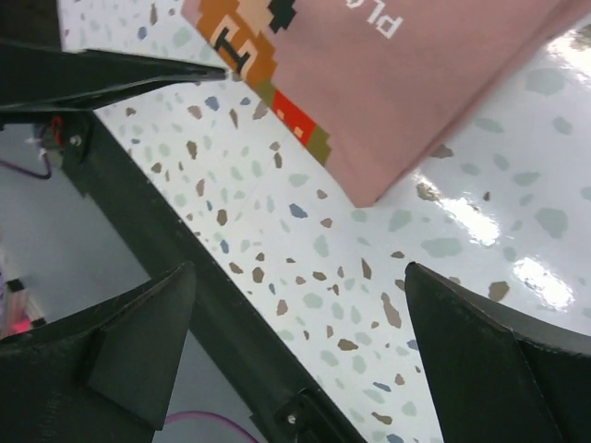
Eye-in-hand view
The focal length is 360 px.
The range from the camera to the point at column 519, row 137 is 21.6 cm.
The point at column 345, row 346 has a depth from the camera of 33.0 cm.
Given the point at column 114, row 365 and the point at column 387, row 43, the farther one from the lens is the point at column 387, row 43.
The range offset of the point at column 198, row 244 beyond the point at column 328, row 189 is 10.9 cm.
